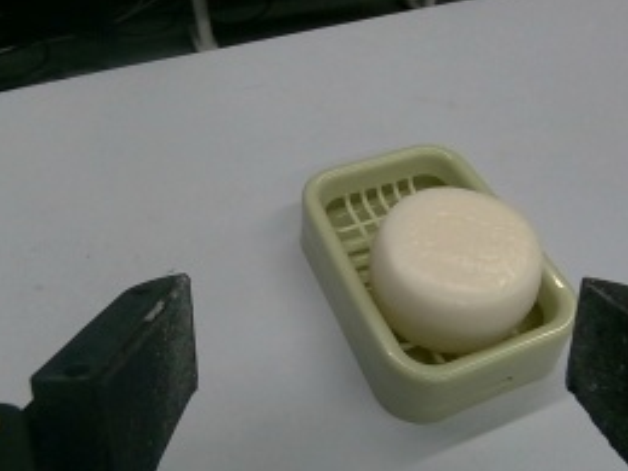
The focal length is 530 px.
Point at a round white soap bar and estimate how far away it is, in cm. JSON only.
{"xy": [455, 269], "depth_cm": 19.0}
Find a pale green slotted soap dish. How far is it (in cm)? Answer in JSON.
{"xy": [423, 392], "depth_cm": 19.0}
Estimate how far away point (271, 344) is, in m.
0.23
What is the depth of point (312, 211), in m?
0.23
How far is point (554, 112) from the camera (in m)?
0.33
